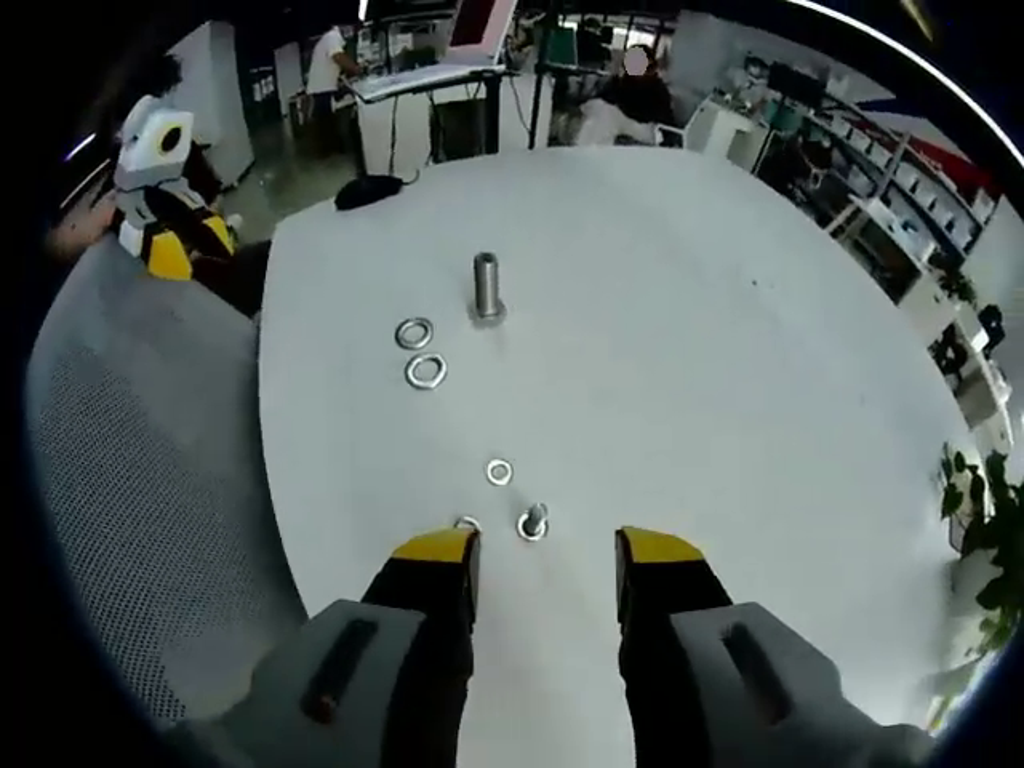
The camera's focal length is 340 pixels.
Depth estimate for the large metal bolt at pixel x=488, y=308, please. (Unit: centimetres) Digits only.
29.1
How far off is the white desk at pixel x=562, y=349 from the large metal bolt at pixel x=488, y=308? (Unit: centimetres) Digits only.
7.5
